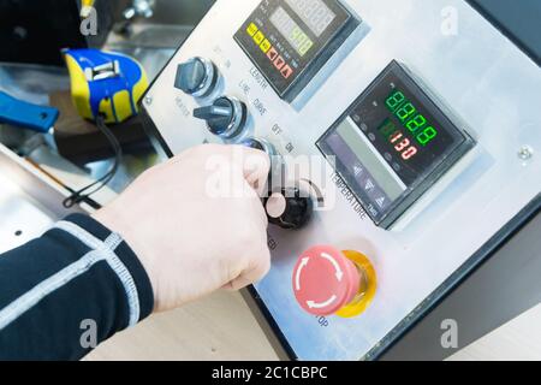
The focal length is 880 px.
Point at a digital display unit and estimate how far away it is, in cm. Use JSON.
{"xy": [393, 144], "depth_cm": 59.6}
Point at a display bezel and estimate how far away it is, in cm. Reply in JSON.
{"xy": [421, 177], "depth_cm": 58.5}
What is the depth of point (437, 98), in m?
0.588
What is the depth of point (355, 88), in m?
0.631
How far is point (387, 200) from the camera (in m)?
0.598
